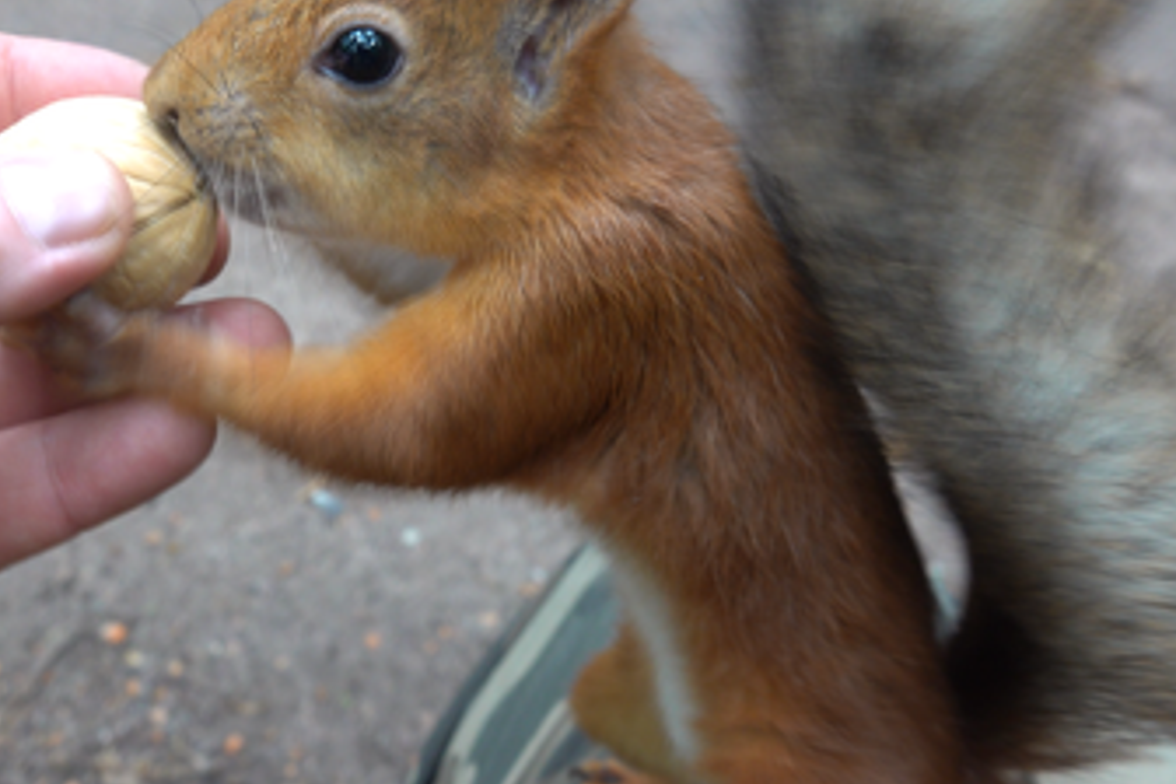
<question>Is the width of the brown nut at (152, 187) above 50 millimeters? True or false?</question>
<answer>False.</answer>
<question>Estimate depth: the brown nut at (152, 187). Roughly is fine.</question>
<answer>Depth: 222 millimeters.</answer>
